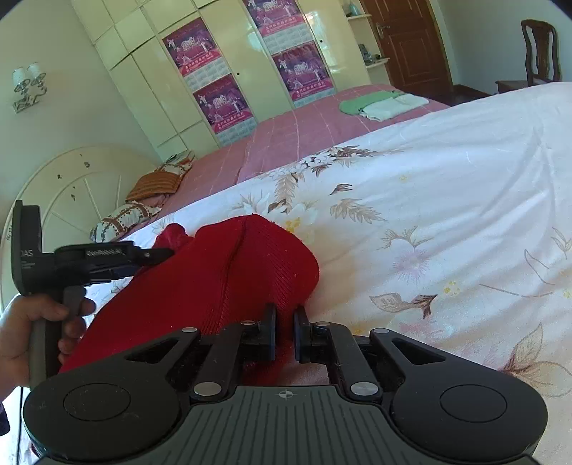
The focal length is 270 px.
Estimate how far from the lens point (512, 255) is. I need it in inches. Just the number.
5

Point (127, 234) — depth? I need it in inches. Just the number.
47

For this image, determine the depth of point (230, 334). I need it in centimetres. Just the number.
9

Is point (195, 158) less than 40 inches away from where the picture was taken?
no

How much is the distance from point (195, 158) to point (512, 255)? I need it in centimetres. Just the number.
244

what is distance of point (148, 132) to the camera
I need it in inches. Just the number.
80

